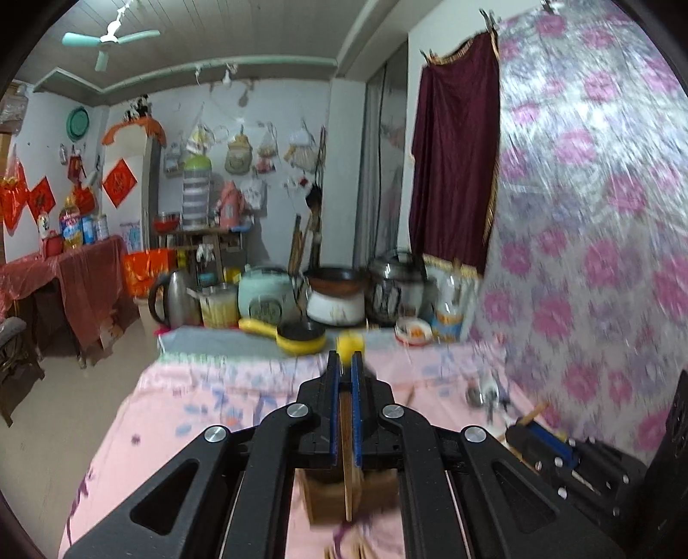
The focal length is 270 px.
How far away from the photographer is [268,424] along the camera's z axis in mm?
73

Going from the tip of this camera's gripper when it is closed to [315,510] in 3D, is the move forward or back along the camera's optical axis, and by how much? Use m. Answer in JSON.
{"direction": "forward", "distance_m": 0.134}

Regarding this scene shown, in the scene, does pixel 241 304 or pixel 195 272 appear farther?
pixel 195 272

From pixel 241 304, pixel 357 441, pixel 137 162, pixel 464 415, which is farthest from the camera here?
pixel 137 162

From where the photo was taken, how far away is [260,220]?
2315 millimetres

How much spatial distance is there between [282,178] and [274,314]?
5.844 ft

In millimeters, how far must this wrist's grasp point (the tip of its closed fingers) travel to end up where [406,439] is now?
67

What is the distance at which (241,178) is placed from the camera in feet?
6.890

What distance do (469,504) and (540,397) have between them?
0.729 meters

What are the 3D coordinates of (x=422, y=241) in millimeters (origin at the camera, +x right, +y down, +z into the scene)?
(343, -229, 1130)

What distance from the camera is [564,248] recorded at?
1.516 feet

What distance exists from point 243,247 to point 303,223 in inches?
24.30

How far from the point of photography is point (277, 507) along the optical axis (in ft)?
0.142

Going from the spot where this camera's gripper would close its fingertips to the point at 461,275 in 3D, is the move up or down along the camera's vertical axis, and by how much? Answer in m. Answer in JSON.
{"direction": "up", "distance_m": 0.094}

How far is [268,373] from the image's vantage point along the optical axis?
63.0 cm

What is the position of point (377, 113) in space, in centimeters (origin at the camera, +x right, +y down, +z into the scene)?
(29.3, -164.8, 201.4)

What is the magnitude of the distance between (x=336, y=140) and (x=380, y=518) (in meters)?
2.441

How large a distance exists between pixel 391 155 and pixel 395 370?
2142mm

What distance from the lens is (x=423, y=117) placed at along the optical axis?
0.988 m

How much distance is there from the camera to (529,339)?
0.592 meters

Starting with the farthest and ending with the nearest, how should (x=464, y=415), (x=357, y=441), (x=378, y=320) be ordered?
(x=378, y=320), (x=464, y=415), (x=357, y=441)

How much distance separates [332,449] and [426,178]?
1.190m

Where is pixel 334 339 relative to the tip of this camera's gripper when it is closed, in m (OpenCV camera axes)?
(-0.035, 0.119, 0.727)

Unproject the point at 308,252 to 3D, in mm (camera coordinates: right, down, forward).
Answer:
(-344, -380, 2438)

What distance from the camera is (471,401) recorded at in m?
0.554

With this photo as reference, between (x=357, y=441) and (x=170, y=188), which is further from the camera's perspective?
(x=170, y=188)

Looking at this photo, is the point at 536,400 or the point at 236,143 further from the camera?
the point at 236,143
